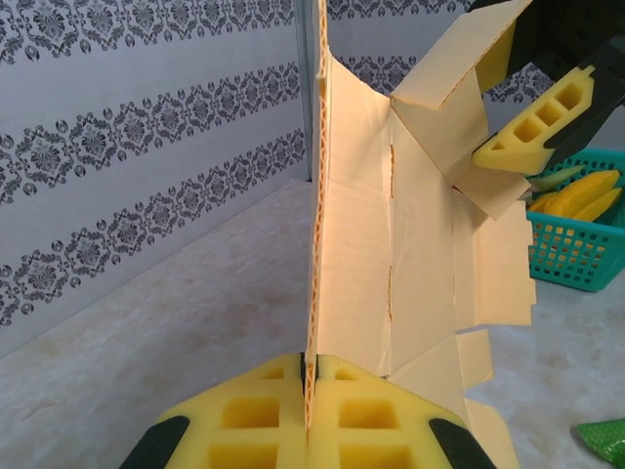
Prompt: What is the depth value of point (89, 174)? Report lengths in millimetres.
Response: 486 millimetres

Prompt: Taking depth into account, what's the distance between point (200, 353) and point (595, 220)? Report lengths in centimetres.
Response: 57.8 centimetres

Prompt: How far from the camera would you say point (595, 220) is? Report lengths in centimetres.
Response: 55.6 centimetres

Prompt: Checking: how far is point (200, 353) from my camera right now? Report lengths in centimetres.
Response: 43.3 centimetres

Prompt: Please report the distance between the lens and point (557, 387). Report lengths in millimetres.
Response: 358 millimetres

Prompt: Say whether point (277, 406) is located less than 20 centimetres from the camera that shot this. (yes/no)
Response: yes

